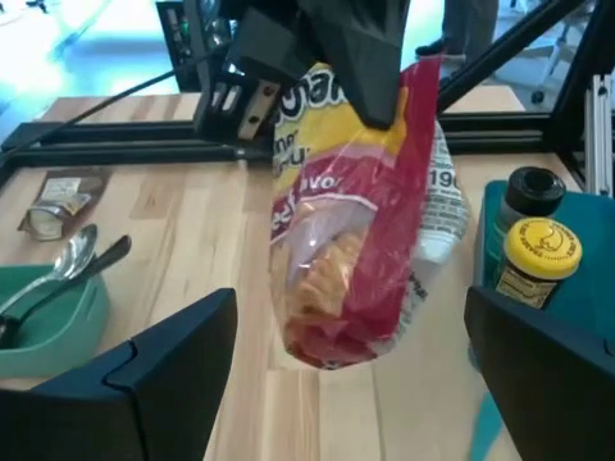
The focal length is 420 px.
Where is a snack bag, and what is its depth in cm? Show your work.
Position in the image: (356, 172)
Opposite edges: (272, 218), (464, 211)
Size in pixels = sqrt((464 - 272)**2 + (218 - 211)**2) = 192 px
Real size ~ 6.2 cm
Distance from the camera = focal length * real size / size in pixels = 420 * 6.2 / 192 = 13.6 cm
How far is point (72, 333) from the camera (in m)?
0.320
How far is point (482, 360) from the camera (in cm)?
9.8
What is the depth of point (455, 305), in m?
0.387
